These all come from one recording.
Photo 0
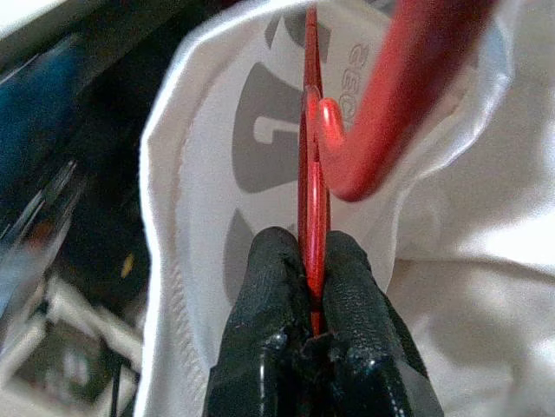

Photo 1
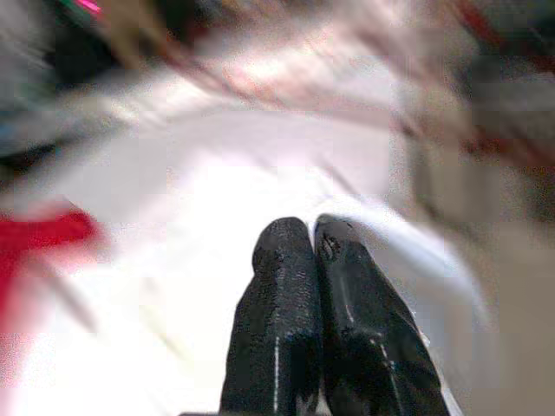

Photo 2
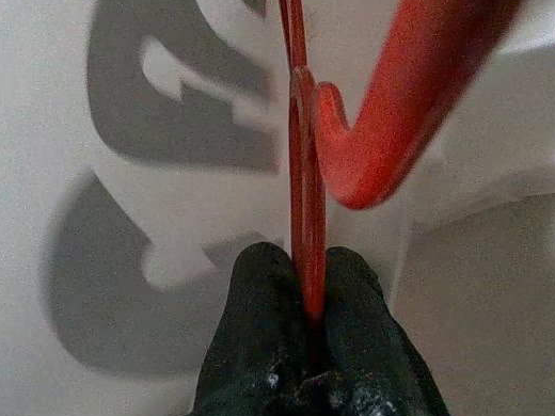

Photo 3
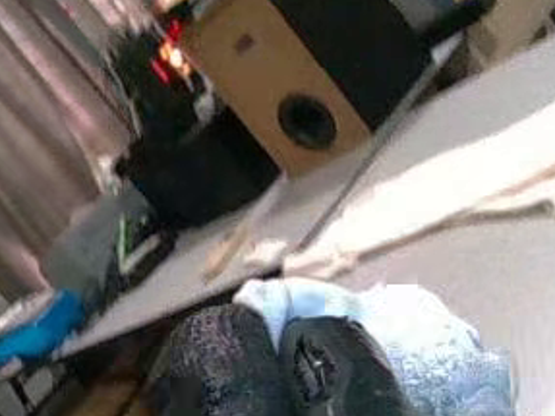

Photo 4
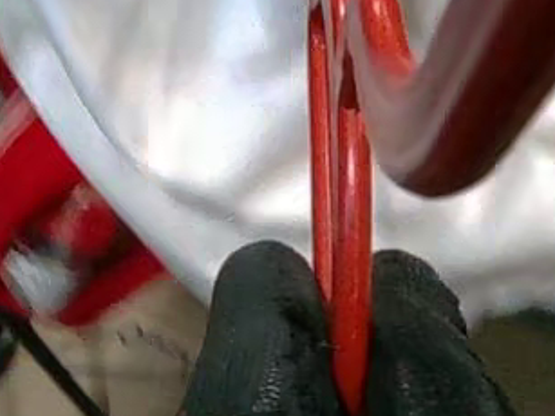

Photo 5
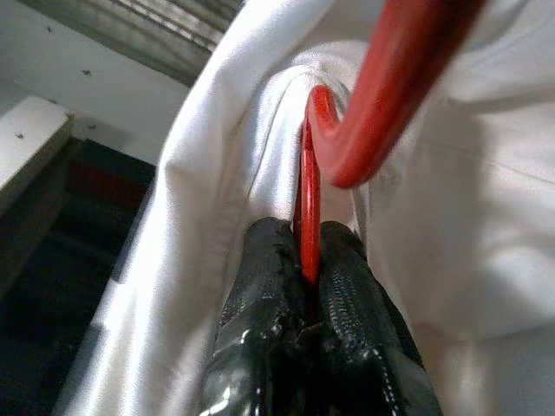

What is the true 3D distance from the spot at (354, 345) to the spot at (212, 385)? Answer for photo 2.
~2.1 cm
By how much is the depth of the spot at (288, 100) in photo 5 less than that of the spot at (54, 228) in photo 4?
24.8 cm
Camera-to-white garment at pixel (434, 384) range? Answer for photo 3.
~10.6 cm
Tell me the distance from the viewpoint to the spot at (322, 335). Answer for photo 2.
~6.8 cm
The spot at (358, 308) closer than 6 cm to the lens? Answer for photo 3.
no
